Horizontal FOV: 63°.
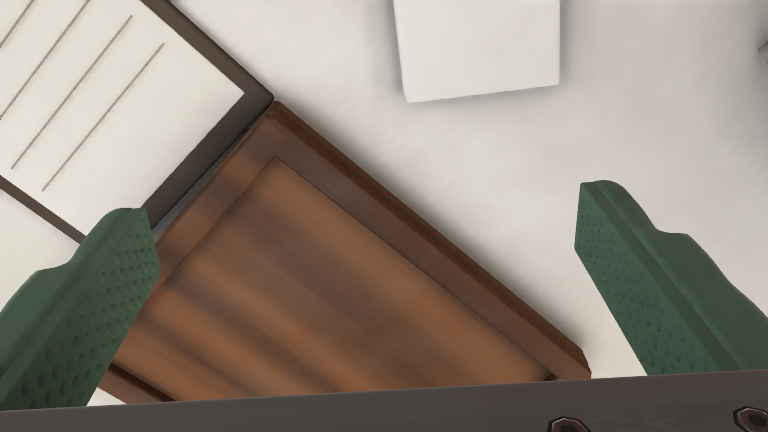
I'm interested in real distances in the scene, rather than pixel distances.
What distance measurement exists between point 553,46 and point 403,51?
0.070 metres

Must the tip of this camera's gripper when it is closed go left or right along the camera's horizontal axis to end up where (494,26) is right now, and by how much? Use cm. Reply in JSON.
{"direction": "right", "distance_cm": 5.6}

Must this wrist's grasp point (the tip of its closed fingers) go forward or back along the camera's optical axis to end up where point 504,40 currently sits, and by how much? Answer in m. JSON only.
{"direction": "forward", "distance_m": 0.123}

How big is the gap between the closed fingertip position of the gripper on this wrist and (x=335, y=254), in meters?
0.172

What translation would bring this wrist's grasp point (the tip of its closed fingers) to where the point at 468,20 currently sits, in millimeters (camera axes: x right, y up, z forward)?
(44, 92, 119)

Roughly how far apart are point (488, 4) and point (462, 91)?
0.041 meters

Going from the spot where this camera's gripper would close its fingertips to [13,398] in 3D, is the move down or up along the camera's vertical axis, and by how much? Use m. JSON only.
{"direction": "down", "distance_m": 0.026}

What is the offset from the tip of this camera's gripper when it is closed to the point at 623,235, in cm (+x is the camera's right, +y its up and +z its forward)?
(5.6, -0.1, -3.1)

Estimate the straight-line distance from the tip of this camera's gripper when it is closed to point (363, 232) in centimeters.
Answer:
16.4

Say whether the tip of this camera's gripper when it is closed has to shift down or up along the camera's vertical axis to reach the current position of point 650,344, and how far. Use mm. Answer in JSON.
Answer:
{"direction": "down", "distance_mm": 21}

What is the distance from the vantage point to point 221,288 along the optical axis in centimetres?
34.2

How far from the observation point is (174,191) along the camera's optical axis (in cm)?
33.0

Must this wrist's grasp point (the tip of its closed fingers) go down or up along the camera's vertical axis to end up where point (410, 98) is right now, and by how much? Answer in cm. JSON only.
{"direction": "up", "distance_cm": 6.0}

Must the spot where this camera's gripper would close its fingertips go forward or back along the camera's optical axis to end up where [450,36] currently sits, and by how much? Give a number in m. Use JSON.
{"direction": "forward", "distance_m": 0.122}

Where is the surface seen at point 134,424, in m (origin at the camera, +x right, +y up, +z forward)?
(-0.030, -0.025, 0.074)

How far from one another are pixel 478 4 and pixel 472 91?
0.040 metres

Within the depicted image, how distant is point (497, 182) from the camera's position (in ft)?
1.103

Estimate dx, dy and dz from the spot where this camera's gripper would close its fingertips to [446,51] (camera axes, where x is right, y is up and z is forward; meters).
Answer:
(0.034, 0.080, 0.125)

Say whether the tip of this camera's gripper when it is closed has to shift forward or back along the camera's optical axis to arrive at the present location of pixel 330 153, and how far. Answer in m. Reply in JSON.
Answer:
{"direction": "forward", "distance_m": 0.146}

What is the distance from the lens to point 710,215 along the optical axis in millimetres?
347
